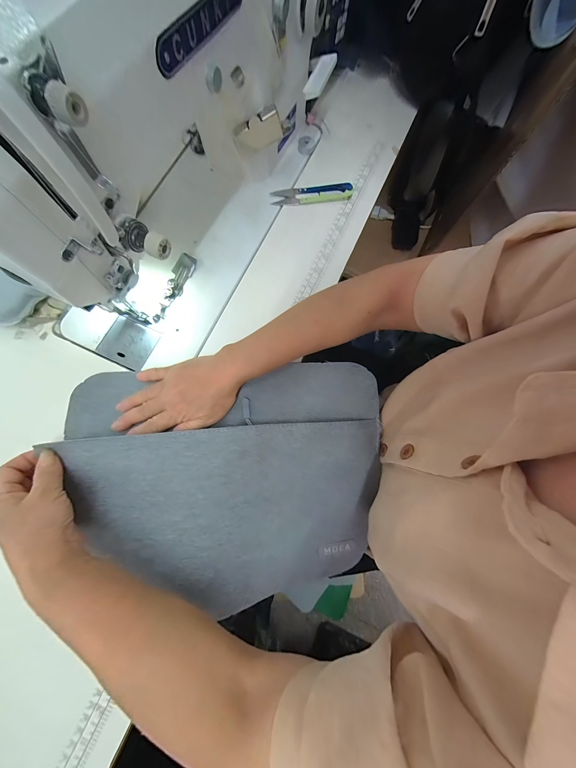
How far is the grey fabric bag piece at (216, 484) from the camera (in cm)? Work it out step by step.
Endpoints: (39, 447), (378, 447)
Actual size ≈ 38.8 cm
Size in pixels = 378 - 39 = 339 px
Focal length ≈ 250 px
Depth = focal length · actual size / size in pixels = 250 · 38.8 / 339 = 28.6 cm
